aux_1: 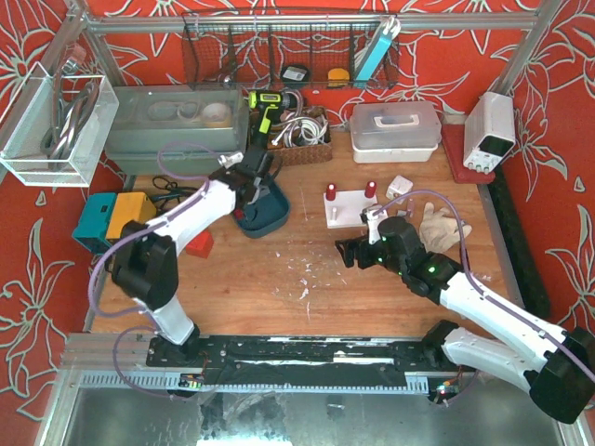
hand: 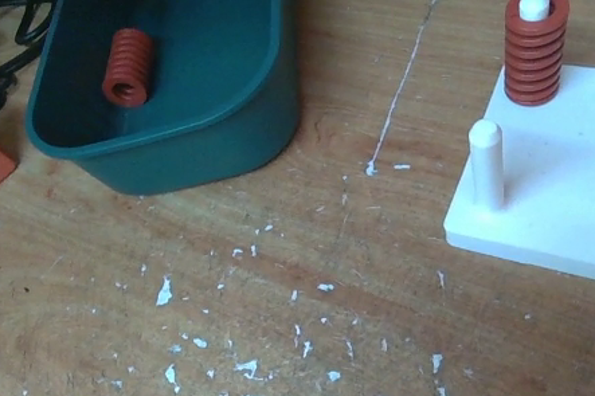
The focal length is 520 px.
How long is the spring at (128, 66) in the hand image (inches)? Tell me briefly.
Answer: Measured end to end, the spring at (128, 66) in the hand image is approximately 2.4 inches.
